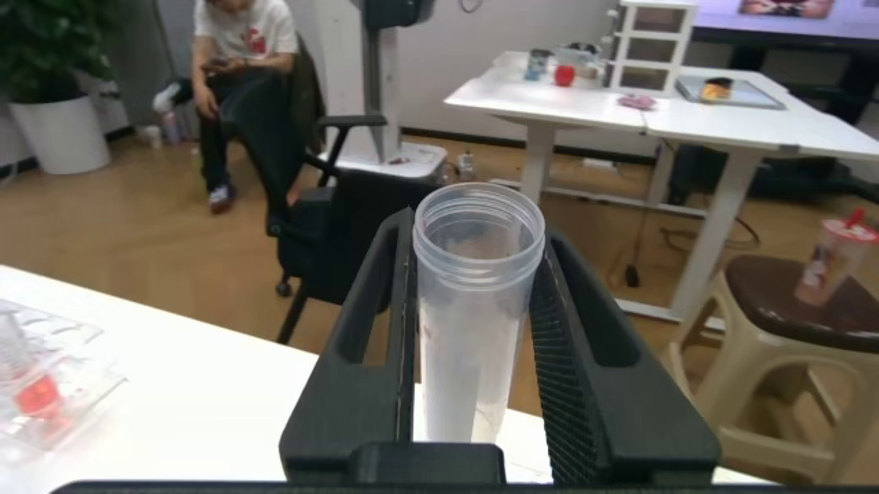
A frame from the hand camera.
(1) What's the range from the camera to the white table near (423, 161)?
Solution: around 82.2 in
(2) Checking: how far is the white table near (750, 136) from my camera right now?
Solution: around 46.2 in
